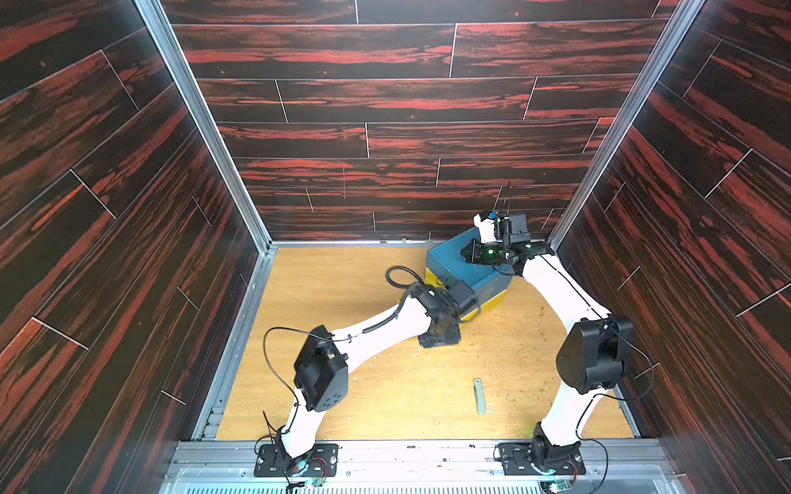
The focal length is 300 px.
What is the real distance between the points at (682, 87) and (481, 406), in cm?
91.5
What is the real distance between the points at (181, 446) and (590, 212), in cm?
143.2
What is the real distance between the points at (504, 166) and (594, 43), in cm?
35.1
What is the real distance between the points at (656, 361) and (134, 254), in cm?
126.2
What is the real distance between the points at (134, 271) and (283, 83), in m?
0.582
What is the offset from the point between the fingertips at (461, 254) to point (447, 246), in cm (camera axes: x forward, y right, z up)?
1.5, -4.1, 2.5
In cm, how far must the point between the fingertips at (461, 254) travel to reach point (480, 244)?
10.6
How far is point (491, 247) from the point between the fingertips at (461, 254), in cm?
13.8
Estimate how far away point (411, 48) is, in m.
0.729
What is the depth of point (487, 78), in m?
0.784
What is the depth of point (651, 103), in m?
0.793
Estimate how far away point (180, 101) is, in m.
0.807
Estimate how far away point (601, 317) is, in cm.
49.9
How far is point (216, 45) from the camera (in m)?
0.735
